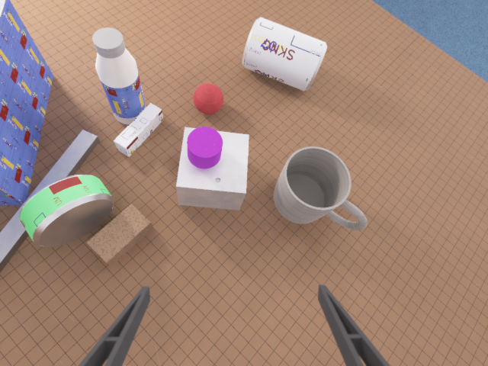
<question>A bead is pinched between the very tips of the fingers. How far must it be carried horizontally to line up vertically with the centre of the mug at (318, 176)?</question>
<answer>approximately 184 millimeters</answer>
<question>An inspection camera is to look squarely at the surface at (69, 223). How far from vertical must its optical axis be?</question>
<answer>approximately 90°</answer>
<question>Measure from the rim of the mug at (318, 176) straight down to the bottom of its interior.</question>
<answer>approximately 67 millimeters</answer>
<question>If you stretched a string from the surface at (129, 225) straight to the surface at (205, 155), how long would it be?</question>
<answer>approximately 121 millimeters</answer>
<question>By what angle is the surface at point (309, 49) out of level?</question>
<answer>approximately 16°</answer>
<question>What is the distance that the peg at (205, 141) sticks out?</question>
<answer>approximately 27 millimeters</answer>
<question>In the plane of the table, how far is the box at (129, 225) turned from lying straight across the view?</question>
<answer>approximately 49°</answer>
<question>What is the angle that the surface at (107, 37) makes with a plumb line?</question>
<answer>approximately 90°</answer>
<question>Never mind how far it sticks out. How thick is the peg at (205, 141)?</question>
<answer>approximately 39 millimeters</answer>
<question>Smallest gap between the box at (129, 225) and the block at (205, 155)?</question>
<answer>approximately 42 millimeters</answer>
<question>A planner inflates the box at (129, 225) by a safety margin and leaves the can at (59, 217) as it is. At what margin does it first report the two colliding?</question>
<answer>approximately 9 millimeters</answer>
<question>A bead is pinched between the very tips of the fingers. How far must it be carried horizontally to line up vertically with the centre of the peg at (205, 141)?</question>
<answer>approximately 167 millimeters</answer>
